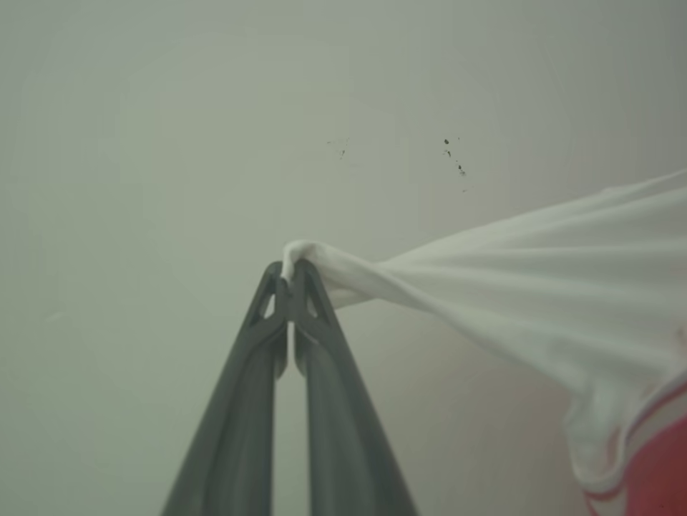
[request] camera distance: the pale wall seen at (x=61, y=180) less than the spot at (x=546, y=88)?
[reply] Yes.
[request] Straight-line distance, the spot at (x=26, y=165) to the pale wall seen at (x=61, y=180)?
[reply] 4.3 centimeters.
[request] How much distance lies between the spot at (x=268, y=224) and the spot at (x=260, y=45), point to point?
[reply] 22.1 centimeters.
